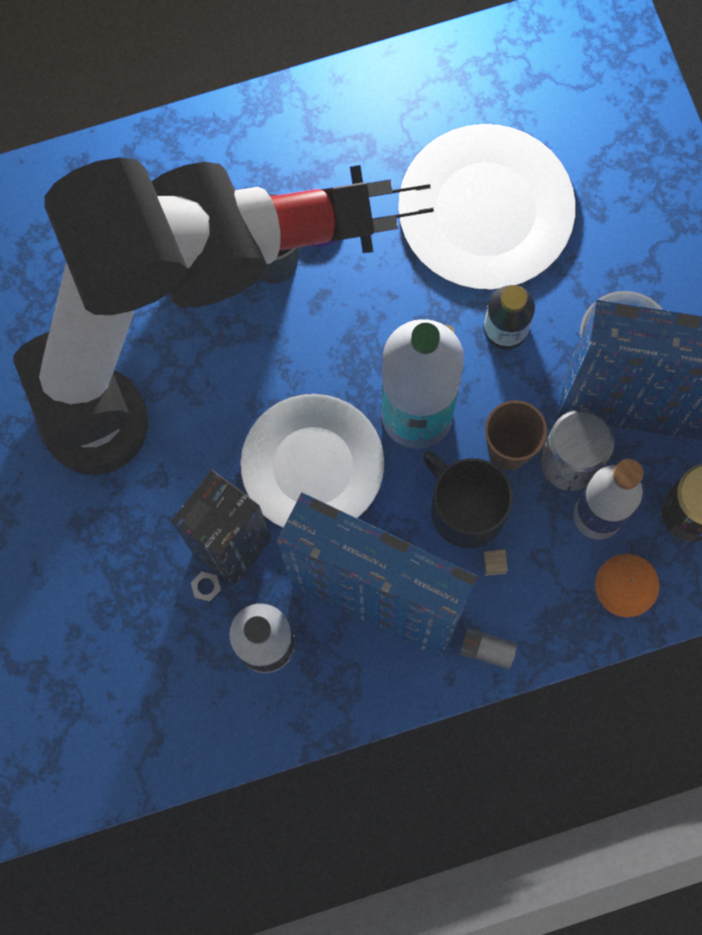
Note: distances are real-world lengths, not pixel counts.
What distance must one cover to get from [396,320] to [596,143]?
1.150 feet

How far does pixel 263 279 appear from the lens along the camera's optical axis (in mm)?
1913

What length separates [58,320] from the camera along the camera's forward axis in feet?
5.006

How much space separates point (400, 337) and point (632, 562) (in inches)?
15.63

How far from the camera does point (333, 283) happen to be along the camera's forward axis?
192.1 cm

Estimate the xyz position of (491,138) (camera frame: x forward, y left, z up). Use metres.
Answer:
(1.949, -0.179, 0.421)

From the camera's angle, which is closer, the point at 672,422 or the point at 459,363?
the point at 459,363

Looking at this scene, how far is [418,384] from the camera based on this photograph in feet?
5.350

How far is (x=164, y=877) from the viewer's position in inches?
98.81

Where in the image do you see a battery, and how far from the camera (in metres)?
[488,648], 1.781 metres

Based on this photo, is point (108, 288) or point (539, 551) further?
point (539, 551)

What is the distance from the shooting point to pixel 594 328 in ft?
5.273

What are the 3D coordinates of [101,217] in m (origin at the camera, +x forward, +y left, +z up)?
(1.353, 0.221, 0.222)

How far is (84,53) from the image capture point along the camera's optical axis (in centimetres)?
285.0

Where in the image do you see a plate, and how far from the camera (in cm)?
(487, 206), 193.7 cm

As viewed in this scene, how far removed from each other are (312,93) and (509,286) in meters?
0.406

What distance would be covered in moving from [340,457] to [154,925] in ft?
3.389

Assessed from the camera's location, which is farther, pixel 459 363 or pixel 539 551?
pixel 539 551

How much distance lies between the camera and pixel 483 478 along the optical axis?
1.845 m
